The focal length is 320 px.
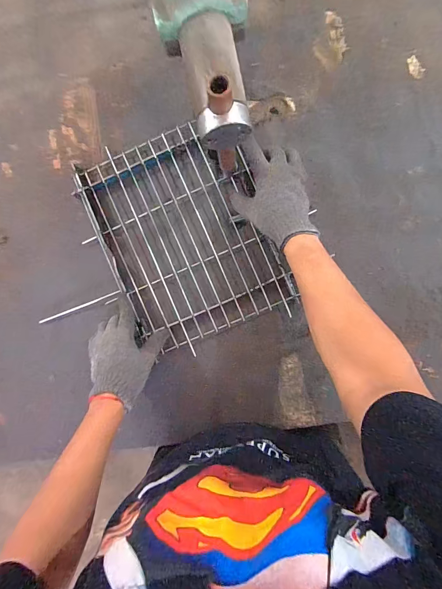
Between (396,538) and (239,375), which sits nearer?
(396,538)

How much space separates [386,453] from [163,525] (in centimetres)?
20.2

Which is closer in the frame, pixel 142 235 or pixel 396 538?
pixel 396 538

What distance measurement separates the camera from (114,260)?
570 millimetres

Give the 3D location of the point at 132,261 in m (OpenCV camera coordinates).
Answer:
(-0.154, -0.059, 0.569)

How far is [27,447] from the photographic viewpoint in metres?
0.571

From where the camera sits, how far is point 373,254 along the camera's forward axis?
1.819ft

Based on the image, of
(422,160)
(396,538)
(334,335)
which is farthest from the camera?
(422,160)

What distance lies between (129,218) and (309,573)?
52.7cm

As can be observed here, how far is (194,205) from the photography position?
22.24 inches

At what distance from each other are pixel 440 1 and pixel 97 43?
0.587 m

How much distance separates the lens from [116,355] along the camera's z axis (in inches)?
19.32

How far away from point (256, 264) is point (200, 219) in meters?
0.126

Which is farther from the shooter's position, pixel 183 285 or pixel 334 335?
pixel 183 285

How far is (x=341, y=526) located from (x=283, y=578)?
0.055m

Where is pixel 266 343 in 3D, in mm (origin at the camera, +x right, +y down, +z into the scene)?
(78, 85, 558)

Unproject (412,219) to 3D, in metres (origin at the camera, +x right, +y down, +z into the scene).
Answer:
(0.323, -0.127, 0.549)

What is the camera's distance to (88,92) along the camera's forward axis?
58.1 cm

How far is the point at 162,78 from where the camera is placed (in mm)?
563

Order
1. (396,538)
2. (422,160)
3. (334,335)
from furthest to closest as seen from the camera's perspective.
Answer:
(422,160)
(334,335)
(396,538)

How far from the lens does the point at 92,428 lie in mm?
442

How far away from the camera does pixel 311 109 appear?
559 mm

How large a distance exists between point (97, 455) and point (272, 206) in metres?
0.424
